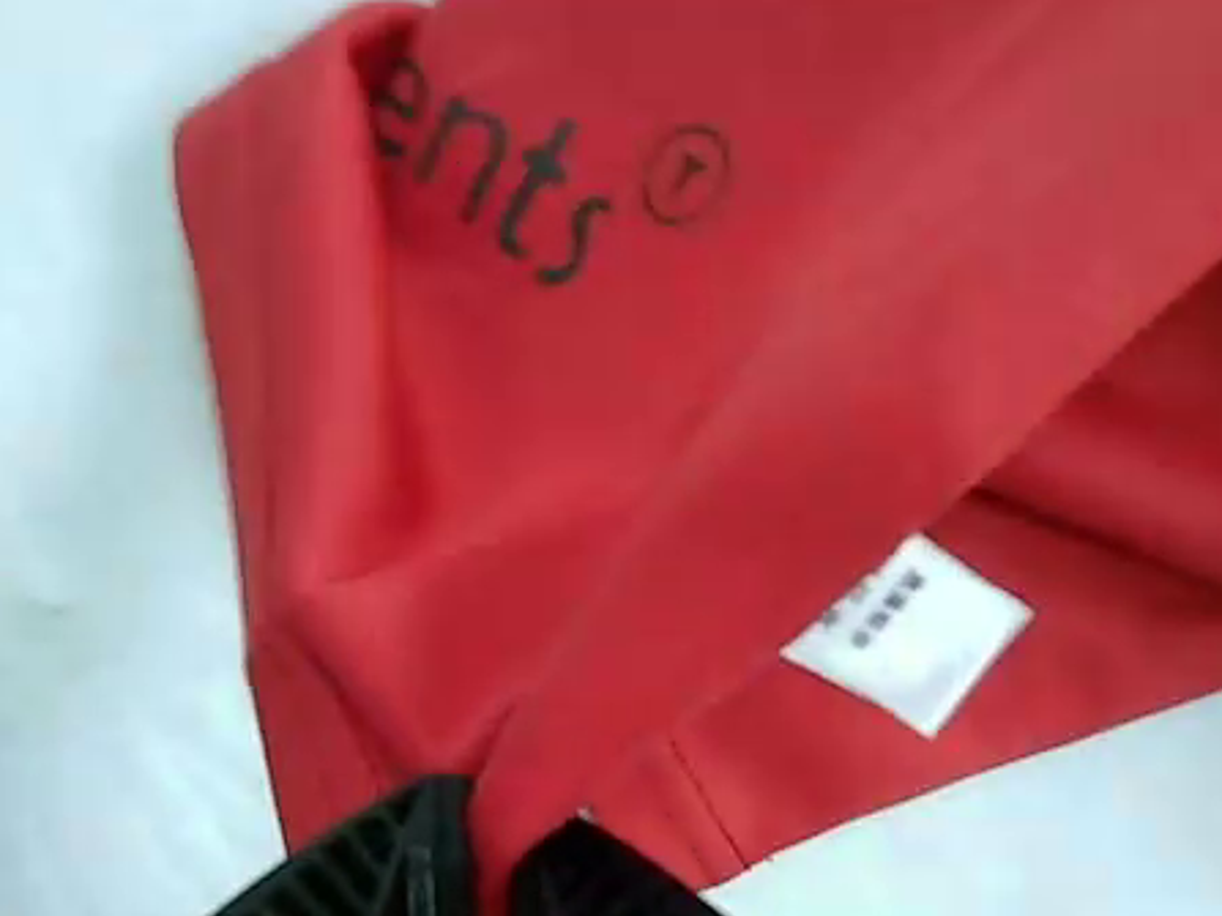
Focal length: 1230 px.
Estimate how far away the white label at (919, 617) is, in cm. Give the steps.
Actual span ≈ 2.8 cm
Edges: (857, 696), (963, 564)
Span in the image = √((963 - 857)² + (696 - 564)²) = 169 px
Distance from the camera = focal length · actual span / span in the image = 1230 · 2.8 / 169 = 20.4 cm
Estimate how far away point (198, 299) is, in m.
0.201
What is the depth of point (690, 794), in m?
0.212
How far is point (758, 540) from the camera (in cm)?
13.0
